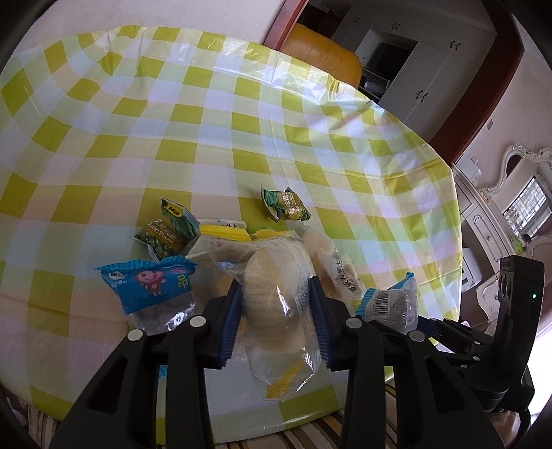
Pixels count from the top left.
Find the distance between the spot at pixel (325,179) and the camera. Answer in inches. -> Roughly 14.6 inches
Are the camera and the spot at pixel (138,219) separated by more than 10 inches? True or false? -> False
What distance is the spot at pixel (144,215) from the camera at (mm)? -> Roughly 187 millimeters
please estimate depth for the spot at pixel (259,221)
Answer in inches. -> Roughly 9.7 inches
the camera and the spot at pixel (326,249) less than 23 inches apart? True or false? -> True
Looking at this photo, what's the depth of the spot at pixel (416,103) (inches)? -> Roughly 57.5 inches
